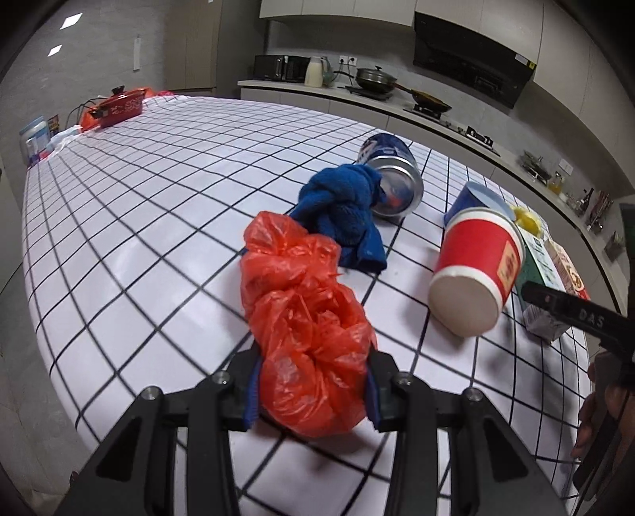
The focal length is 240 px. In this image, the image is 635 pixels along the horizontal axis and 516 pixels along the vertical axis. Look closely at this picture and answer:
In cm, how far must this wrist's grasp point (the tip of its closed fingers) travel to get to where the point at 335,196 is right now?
8.2

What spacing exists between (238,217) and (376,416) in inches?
6.81

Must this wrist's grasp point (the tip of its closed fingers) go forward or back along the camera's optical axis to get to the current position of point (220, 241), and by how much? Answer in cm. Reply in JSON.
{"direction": "forward", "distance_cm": 3.8}

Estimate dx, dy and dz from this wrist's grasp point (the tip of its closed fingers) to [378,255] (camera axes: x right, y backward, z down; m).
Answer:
(0.048, -0.032, -0.045)

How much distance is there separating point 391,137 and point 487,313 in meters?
0.199

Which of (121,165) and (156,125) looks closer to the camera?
(121,165)

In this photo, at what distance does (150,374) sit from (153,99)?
96.3 centimetres

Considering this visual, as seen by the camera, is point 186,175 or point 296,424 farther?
point 186,175

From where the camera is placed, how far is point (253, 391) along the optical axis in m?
0.075

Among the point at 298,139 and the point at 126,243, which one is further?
the point at 298,139

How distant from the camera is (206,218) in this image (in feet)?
0.606

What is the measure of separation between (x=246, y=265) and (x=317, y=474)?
0.102 meters

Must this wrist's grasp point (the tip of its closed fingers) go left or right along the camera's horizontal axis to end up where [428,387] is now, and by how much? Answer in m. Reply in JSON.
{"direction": "right", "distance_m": 0.041}

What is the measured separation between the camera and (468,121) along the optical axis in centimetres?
134.6

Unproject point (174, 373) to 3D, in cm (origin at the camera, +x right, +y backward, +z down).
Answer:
(-6.9, -10.2, 5.3)

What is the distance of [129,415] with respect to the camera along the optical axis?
0.163ft

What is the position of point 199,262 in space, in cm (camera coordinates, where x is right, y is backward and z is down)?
(-7.4, -15.3, -0.6)

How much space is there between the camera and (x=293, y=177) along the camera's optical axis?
0.805 feet

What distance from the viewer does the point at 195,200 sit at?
0.200m

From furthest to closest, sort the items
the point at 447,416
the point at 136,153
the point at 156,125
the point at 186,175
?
the point at 156,125, the point at 136,153, the point at 186,175, the point at 447,416

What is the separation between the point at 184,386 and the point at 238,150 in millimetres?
287

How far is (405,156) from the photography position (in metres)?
0.183

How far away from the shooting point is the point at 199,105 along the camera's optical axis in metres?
0.514

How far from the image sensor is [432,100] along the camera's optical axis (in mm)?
1183

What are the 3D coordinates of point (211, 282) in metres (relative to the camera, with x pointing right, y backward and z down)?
(-0.061, -0.144, 0.007)

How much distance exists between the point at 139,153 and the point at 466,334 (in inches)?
17.89

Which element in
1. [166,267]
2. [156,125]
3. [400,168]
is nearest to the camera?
[166,267]
